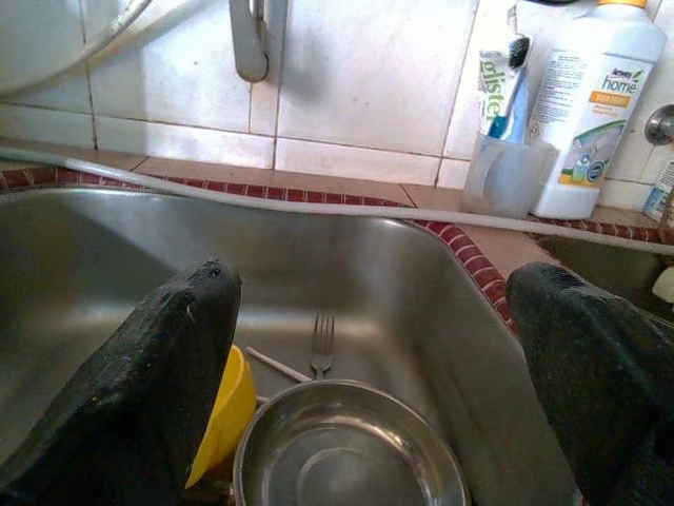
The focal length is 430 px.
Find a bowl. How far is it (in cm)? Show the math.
Location: (331, 443)
Edges: (239, 443), (444, 443)
Apparent span = 444 - 239 = 205 px
Actual span ≈ 15.2 cm
Distance from the camera = focal length · actual span / apparent span = 430 · 15.2 / 205 = 31.9 cm
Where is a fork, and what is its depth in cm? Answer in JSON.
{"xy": [323, 324], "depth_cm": 44.9}
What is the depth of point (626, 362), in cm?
6.4
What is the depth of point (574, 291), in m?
0.081
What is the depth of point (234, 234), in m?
0.410
